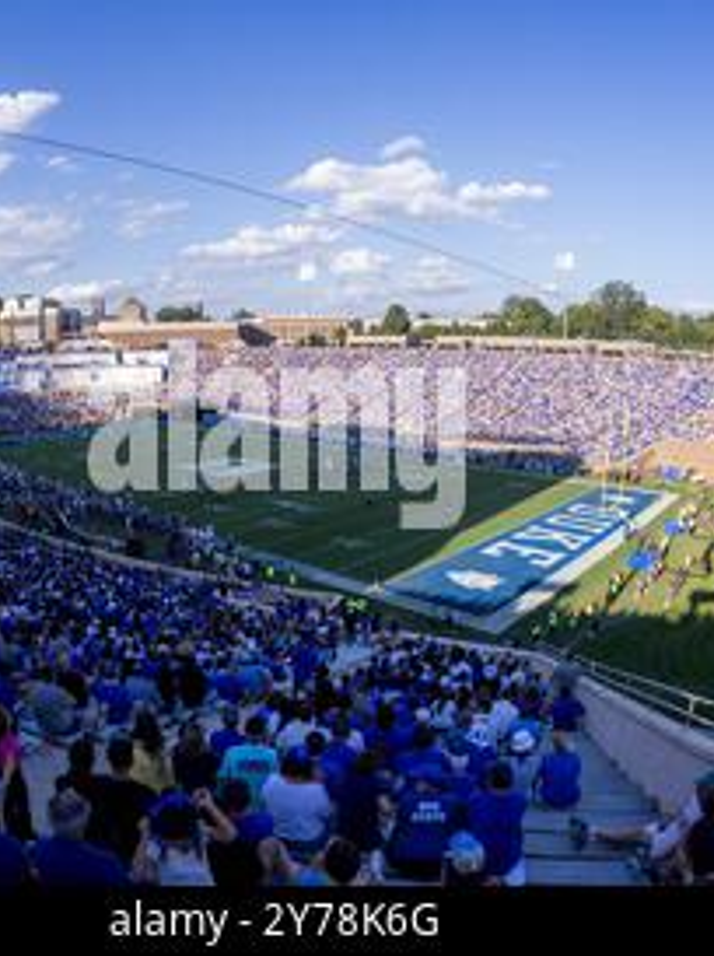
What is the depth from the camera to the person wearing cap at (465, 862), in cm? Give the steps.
Edge pixels: (465, 832), (465, 887)
Actual size parallel to the image plane ≈ 23.2 cm
Size in pixels = 887 − 832 = 55 px
Focal length ≈ 910 px
Depth = focal length × actual size / size in pixels = 910 × 23.2 / 55 = 383.9 cm
